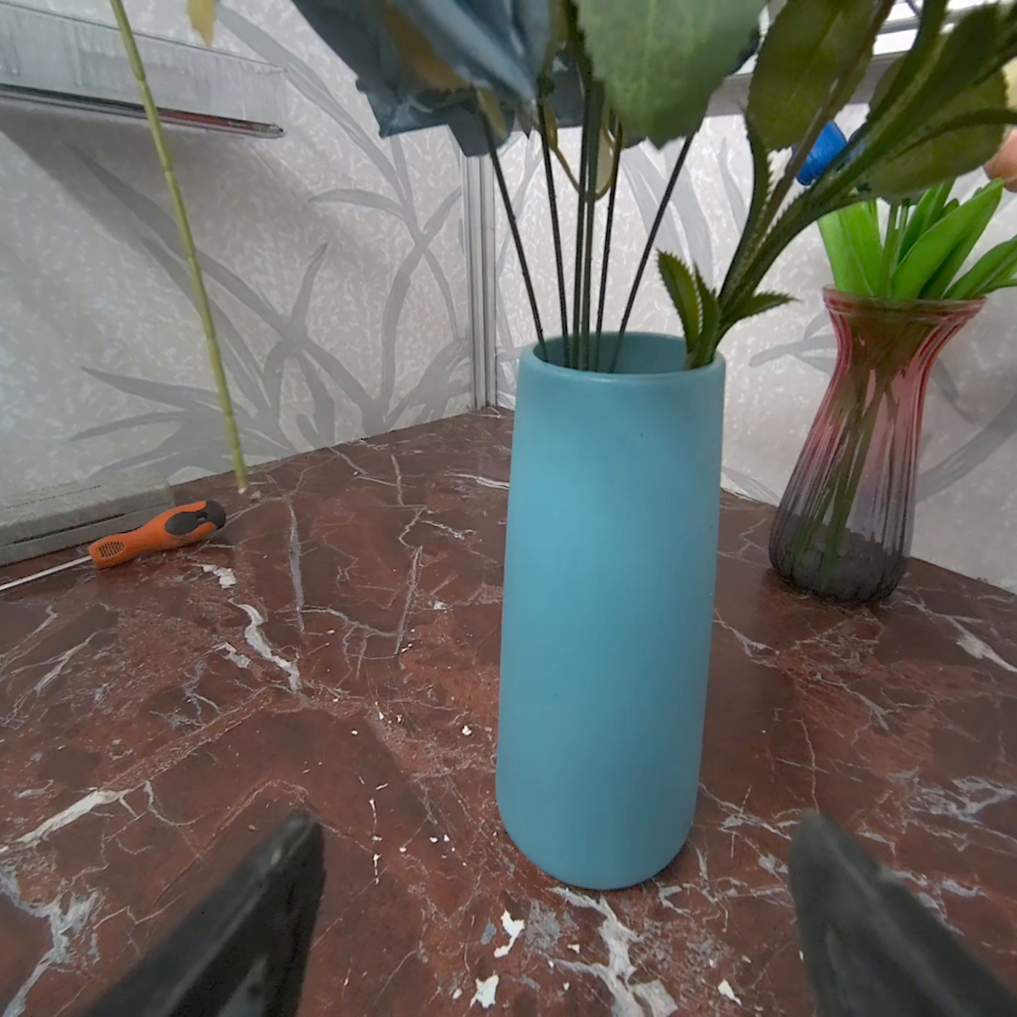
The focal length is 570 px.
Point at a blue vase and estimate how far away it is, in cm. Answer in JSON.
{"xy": [618, 439], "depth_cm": 17.9}
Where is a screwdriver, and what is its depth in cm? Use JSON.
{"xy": [194, 520], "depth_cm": 50.9}
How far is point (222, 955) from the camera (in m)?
0.066
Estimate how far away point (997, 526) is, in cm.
50.9
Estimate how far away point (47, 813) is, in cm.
28.7
